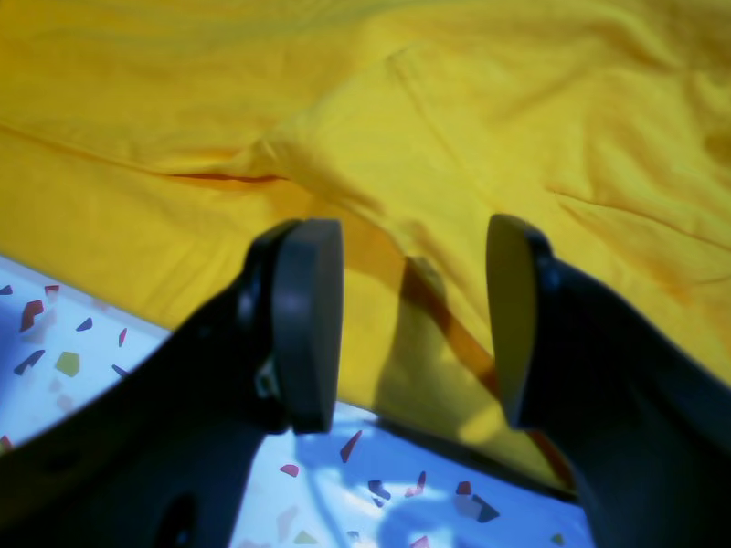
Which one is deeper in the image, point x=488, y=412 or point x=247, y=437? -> point x=488, y=412
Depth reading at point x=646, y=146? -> The depth is 8.6 inches.
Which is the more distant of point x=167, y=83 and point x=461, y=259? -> Point x=167, y=83, by depth.
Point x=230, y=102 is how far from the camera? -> Point x=230, y=102 sits about 9.9 inches away.
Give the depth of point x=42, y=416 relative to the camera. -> Roughly 9.5 inches from the viewpoint.
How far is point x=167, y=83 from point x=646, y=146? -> Looks like 9.3 inches.
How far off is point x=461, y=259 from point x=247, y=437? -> Best guess: 5.3 inches.
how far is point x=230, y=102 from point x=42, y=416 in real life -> Approximately 6.6 inches.
